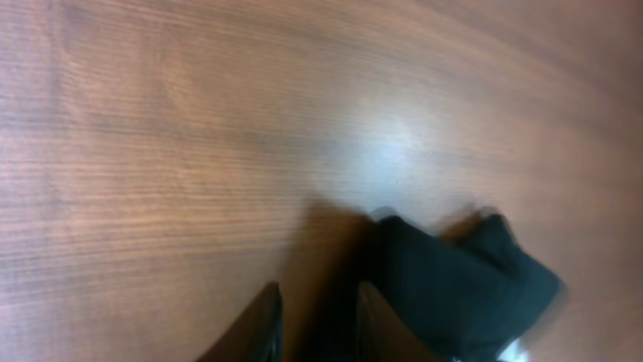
Query: hey which is further back, the point at (418, 84) or the point at (322, 85)
Tell me briefly.
Result: I'd go with the point at (418, 84).
Query: The point at (186, 345) from the point at (425, 81), distance (centimeters)? Tell me briefly.
Result: That's roughly 21.3 cm.
Query: What is the depth value of the point at (186, 345) (centimeters)? Tell me briefly.
Result: Roughly 16.3 cm.
Query: Next, the distance between the point at (418, 84) and the point at (603, 170). In centimeters, please. Tell me briefly.
Result: About 31.3 cm.
Query: does the camera sit more than 35 cm from the point at (425, 81)
Write 1 for yes and 0 for no.
Result: 0
Query: From this vantage point, how far off is the point at (445, 319) (centimeters)? Tell me briefly.
Result: It's roughly 21.2 cm from the lens.
